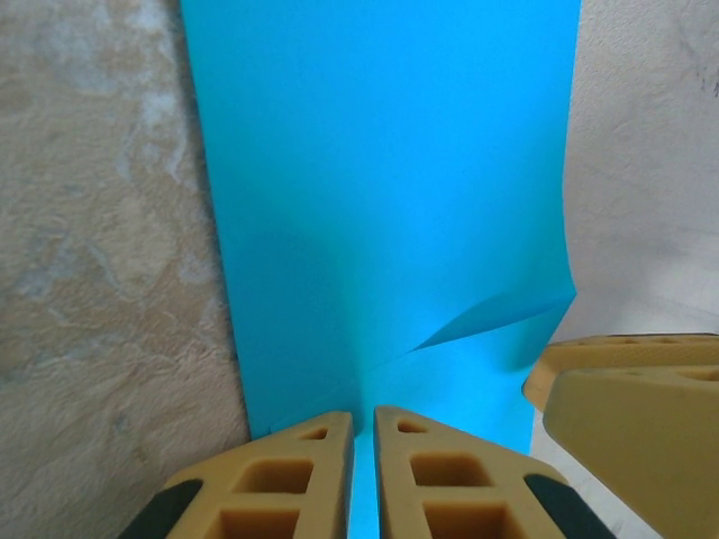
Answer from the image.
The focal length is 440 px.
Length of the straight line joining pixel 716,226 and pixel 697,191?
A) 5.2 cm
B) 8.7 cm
A)
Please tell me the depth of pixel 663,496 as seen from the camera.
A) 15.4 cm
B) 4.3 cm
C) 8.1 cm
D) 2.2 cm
C)
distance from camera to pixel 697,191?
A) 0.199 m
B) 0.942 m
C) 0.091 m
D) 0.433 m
A)
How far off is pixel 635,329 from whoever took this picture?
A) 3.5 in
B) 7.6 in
B)
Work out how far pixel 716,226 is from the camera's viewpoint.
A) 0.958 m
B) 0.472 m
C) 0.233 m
C)
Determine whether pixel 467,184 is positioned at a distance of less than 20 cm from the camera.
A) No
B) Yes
B)
